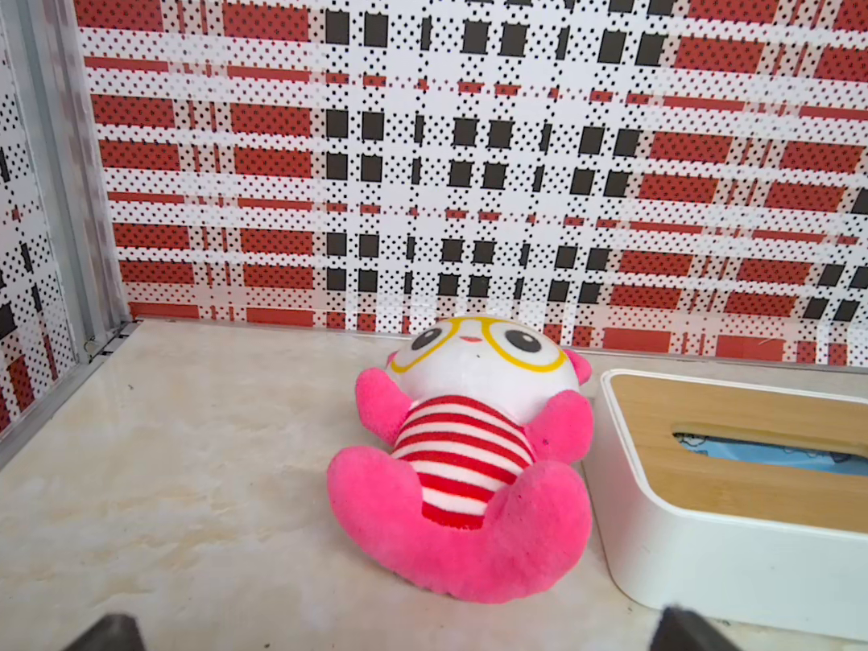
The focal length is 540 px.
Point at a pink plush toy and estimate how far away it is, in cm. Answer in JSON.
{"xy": [458, 475], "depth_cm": 25.2}
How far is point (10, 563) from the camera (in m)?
0.28
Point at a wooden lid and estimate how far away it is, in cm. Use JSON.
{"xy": [803, 517], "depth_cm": 24.8}
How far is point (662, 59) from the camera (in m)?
0.44
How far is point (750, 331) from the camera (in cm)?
55.8
